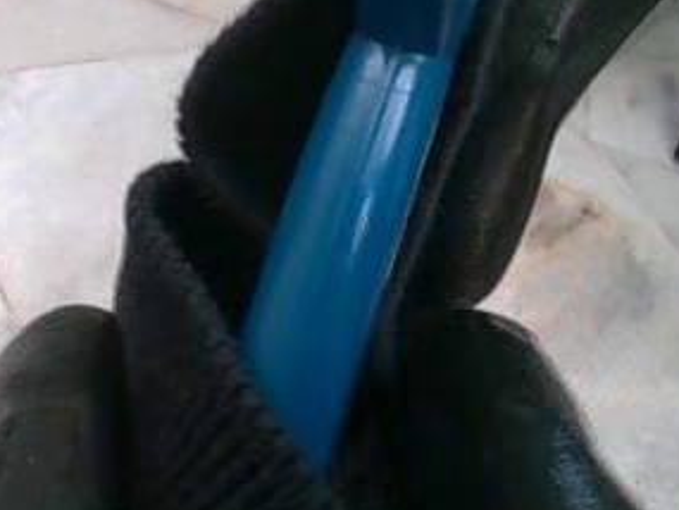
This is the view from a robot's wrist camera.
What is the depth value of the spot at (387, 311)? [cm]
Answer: around 8.3 cm
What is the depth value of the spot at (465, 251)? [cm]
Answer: around 9.6 cm
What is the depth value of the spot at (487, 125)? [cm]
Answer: around 9.2 cm
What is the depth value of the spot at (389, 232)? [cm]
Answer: around 7.8 cm
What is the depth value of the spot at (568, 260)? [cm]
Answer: around 101.1 cm
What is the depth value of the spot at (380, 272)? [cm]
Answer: around 7.8 cm
